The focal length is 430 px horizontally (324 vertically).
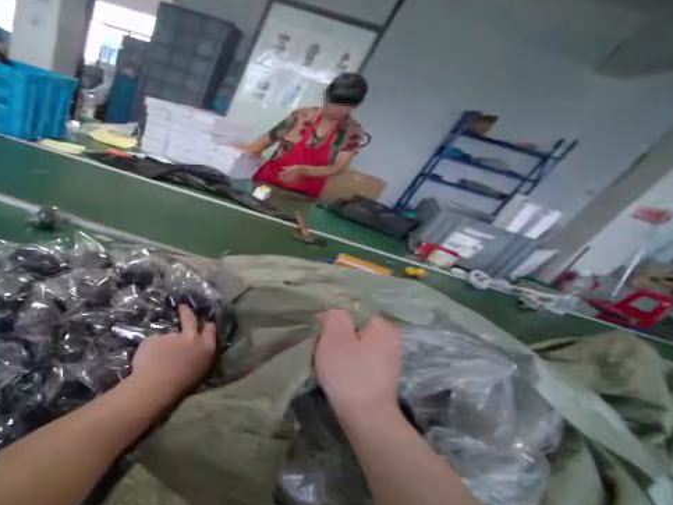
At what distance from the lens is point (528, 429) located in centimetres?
54.6

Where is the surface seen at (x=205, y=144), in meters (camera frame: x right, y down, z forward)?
(-0.604, -0.657, 2.029)

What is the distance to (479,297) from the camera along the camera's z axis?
1697 millimetres

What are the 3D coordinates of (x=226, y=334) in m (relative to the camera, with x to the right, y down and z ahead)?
(-0.134, 0.135, 0.517)

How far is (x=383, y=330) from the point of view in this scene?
33.9 cm

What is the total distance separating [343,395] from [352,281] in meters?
0.24

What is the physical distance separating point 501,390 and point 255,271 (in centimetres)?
34.5

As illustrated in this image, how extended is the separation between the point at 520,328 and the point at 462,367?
120.4 cm

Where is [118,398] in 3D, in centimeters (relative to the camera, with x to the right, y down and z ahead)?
(-18.3, 16.5, 32.2)

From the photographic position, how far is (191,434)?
314mm

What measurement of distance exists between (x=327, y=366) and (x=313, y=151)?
2.14 m

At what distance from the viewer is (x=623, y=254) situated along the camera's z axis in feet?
20.16

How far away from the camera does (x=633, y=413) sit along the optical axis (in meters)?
0.88

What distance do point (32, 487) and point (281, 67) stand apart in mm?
4995

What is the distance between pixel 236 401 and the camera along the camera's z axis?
32.1 centimetres

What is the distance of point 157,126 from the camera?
6.645 ft

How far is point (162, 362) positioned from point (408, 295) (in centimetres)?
31.7

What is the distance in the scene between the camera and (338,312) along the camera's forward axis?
342mm
